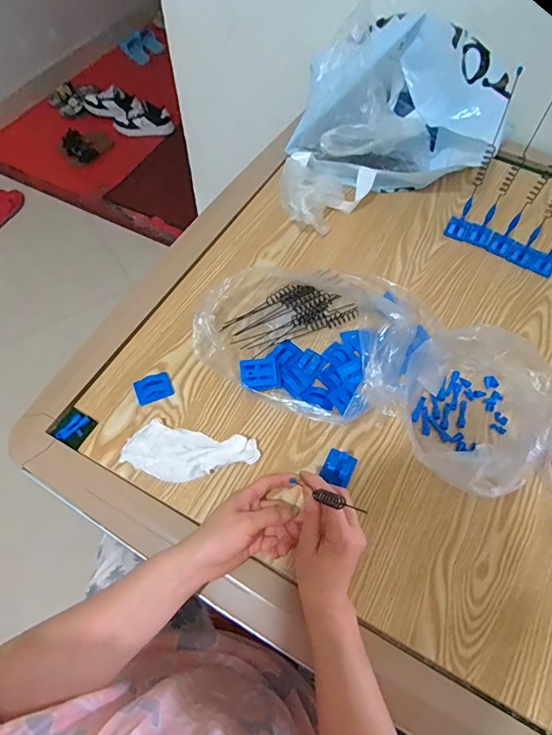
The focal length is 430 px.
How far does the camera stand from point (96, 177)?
2.021 meters

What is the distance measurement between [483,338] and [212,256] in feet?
1.320

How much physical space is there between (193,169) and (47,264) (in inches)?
36.89

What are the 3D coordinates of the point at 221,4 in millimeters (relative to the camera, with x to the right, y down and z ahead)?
(-123, -830, 1031)

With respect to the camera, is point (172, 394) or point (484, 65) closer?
point (172, 394)

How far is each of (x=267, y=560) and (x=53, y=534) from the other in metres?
1.010

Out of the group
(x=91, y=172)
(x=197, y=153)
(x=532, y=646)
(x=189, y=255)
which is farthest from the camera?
(x=91, y=172)

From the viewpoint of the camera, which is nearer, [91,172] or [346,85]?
[346,85]

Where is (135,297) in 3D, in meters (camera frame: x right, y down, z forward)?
(-0.205, -0.100, 0.636)

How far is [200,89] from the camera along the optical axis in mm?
1178

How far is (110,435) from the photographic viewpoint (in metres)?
0.519

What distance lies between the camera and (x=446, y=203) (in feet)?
2.437

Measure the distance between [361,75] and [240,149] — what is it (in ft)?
2.156

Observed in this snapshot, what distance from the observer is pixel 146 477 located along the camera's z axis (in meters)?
0.493

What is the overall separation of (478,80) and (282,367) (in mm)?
566

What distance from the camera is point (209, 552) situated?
15.53 inches

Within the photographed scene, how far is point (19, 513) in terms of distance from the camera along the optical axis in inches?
48.44

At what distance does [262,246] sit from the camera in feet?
2.227

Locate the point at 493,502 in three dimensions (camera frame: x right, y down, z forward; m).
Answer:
(0.251, 0.156, 0.481)

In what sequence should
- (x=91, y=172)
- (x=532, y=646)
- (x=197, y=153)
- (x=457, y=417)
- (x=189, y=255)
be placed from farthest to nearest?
(x=91, y=172)
(x=197, y=153)
(x=189, y=255)
(x=457, y=417)
(x=532, y=646)

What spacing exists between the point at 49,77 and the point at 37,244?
40.79 inches

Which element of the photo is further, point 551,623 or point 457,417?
point 457,417

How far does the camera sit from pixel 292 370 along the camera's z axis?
0.552m
